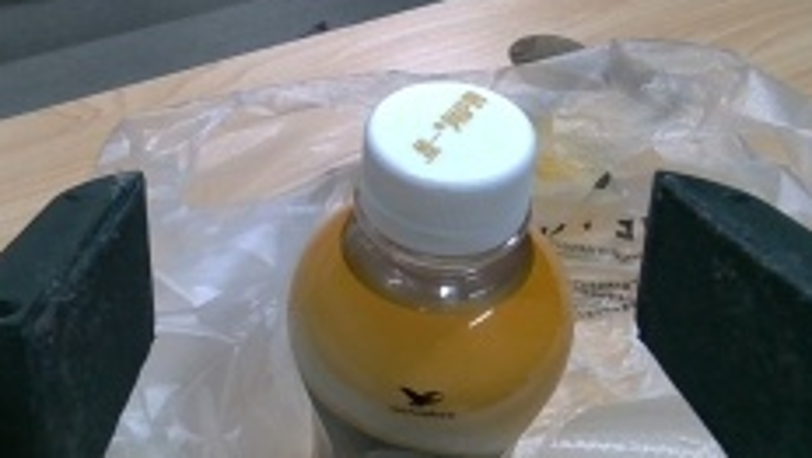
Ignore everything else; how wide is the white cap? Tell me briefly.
The white cap: about 2.8cm.
